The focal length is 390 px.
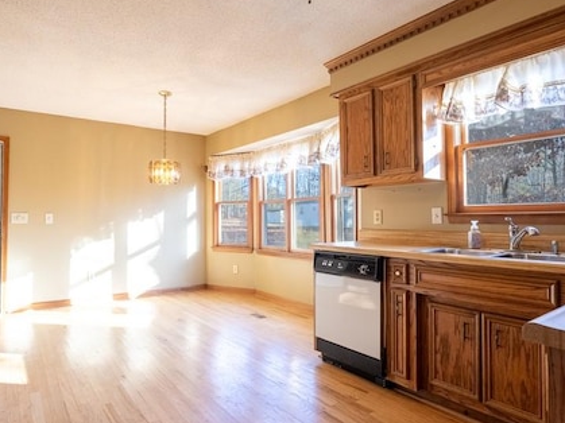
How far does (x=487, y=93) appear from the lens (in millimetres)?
2521

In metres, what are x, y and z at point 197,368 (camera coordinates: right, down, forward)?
(-0.63, 1.15, 2.84)

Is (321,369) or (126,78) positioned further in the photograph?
(126,78)

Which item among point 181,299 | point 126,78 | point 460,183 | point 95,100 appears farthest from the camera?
point 181,299

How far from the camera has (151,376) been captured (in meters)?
2.68

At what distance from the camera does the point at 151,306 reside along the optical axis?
4766 mm

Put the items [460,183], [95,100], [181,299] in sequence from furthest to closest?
1. [181,299]
2. [95,100]
3. [460,183]

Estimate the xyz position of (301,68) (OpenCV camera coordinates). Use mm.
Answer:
(163, -1287, 3443)

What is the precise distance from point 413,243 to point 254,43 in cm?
194

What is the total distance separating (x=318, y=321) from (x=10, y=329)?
3070 millimetres

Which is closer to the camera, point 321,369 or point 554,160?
point 554,160

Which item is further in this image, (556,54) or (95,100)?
(95,100)

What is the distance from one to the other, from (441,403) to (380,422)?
426 millimetres

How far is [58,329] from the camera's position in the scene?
3.76 m

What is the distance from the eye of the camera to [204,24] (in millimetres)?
2580

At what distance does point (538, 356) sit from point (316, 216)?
300 cm

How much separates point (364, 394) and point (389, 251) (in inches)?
35.6

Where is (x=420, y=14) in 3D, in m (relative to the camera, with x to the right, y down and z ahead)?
(0.91, -1.31, 2.58)

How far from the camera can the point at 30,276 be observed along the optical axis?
177 inches

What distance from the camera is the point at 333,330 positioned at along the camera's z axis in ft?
9.42

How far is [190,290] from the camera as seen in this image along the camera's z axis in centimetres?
575

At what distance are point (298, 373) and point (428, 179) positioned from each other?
5.38ft

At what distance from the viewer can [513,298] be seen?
1.98 metres
